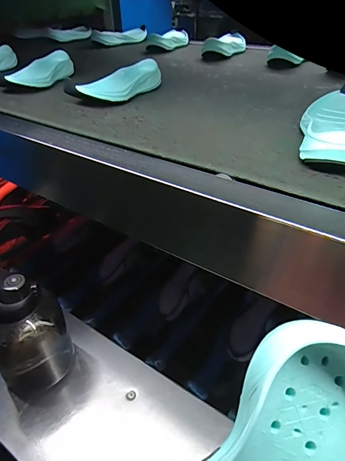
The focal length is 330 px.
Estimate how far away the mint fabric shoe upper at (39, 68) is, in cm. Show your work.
Endpoints: (7, 81), (66, 52)
Actual span ≈ 13.3 cm
Span in pixels = sqrt((66 - 7)^2 + (81 - 52)^2) = 66 px
Distance = focal length * actual span / span in pixels = 330 * 13.3 / 66 = 66.5 cm
